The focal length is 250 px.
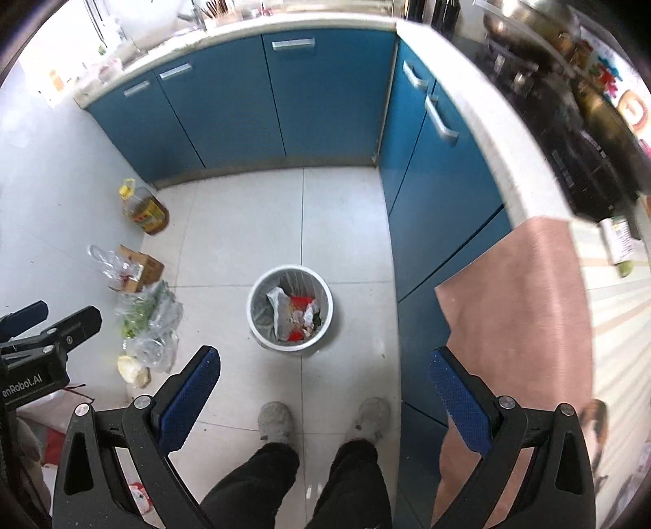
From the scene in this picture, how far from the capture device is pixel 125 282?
0.860m

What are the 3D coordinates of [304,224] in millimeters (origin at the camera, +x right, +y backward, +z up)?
(-86, -1080, 220)

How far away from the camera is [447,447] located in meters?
0.315

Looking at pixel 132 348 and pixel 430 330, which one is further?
pixel 132 348

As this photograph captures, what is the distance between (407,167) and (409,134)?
101 millimetres

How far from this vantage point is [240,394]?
2.832 feet

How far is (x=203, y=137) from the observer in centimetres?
88.4

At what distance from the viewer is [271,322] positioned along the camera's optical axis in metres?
0.783

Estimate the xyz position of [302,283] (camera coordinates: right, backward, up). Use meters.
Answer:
(-0.067, -0.800, -0.025)

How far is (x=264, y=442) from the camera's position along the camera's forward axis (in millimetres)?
749

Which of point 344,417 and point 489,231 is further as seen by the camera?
point 344,417

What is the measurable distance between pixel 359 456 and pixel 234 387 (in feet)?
1.771

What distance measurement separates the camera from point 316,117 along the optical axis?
2.788 ft

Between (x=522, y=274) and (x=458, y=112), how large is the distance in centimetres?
29.3

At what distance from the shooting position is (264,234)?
3.521 feet

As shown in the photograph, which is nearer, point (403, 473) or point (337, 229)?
point (403, 473)

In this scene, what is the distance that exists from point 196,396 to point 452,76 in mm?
528
